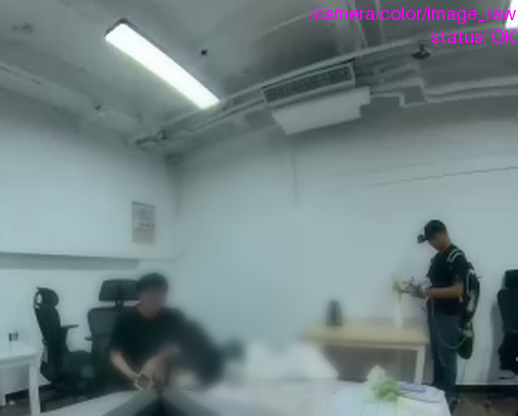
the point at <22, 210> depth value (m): 1.97
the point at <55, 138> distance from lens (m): 2.42
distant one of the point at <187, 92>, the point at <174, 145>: point at <174, 145>
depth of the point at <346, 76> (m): 2.58
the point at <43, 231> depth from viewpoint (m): 2.13
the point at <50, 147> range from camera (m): 2.34
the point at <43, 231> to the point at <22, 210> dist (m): 0.30
